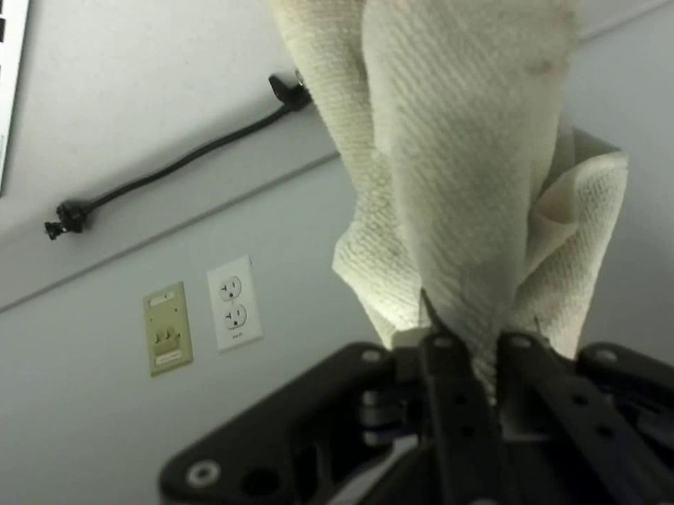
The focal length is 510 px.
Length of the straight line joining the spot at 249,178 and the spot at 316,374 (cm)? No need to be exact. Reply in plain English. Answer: The real-world distance between the spot at 249,178 and the spot at 316,374 is approximately 65 cm.
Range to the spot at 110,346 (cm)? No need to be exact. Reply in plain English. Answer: Looking through the camera, the spot at 110,346 is about 78 cm away.
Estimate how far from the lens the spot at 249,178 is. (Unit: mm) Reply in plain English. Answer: From the viewpoint of this photo, the spot at 249,178 is 736 mm away.
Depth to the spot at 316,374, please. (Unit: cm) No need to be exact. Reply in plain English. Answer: In camera coordinates, the spot at 316,374 has a depth of 11 cm.
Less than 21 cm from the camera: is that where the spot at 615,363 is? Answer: Yes.
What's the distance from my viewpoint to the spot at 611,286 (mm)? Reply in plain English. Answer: Looking through the camera, the spot at 611,286 is about 514 mm away.
